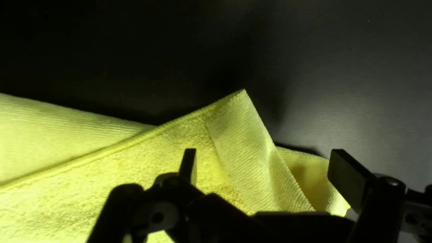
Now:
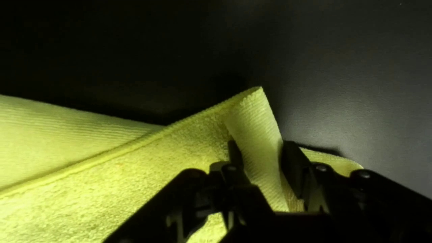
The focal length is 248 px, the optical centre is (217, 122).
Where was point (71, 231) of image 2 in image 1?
[73, 219]
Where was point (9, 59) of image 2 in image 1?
[20, 64]
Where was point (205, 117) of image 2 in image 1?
[193, 118]
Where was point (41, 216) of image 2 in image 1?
[46, 205]
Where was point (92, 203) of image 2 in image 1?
[92, 194]
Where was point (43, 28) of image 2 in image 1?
[50, 37]
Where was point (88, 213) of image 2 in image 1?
[89, 203]
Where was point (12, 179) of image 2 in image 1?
[21, 171]
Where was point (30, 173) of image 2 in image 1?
[37, 166]
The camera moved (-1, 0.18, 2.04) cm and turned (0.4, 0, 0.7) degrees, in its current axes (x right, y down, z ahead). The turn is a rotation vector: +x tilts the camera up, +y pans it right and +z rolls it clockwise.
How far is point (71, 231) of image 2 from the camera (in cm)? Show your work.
Match in image 1: (73, 219)
Lens distortion: small
With the camera's turn undone = (73, 219) rotated by (-0.4, 0, -0.7) degrees = (74, 223)
Shift in y = 223 − 231 = -8 px, too small to triangulate
Depth by eye ≈ 17.9 cm
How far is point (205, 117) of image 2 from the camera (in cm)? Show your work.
Match in image 1: (193, 118)
Lens distortion: small
With the camera's turn undone = (193, 118) rotated by (-0.4, 0, -0.7) degrees = (193, 120)
Shift in x = 193 − 205 = -12 px
Pixels from centre = 193 − 217 = -24 px
Depth = (focal length × move right − pixels from centre × move ahead) ÷ shift = (248 × (-1) − (-24) × 2.04) ÷ (-12) = (-248 − (-48.96)) ÷ (-12) = -199.04 ÷ (-12) = 16.6 cm
